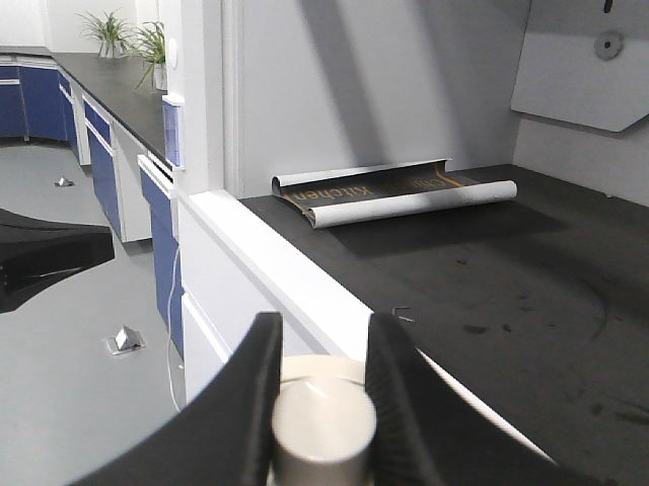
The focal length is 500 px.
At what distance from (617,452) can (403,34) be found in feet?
2.57

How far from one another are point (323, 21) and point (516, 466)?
88.7cm

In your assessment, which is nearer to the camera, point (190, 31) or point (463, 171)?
point (190, 31)

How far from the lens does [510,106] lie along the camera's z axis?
1.17m

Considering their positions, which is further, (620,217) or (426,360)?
(620,217)

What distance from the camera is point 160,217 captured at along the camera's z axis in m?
1.61

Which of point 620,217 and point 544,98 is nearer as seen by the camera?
point 620,217

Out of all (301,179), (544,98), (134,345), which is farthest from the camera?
(134,345)

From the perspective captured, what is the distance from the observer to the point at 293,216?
83.4cm

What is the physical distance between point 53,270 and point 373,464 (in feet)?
0.97

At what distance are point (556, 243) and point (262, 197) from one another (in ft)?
1.63

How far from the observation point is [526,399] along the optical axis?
457mm

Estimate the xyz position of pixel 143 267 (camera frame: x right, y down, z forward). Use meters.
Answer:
(-0.900, 0.206, 2.481)

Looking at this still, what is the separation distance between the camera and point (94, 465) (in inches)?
54.32

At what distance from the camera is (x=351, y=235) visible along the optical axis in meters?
0.78

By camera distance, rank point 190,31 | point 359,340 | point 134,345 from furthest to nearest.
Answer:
1. point 134,345
2. point 190,31
3. point 359,340

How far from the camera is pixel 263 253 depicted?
0.67 metres

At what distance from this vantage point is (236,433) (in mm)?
77

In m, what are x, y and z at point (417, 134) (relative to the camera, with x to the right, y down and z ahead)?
(0.193, -0.195, 1.057)

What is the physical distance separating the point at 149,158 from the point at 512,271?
135.0 centimetres

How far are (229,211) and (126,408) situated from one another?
1.12m

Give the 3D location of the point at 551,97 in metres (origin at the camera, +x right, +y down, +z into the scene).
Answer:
(0.484, -0.278, 1.086)

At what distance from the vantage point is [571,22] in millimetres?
1018
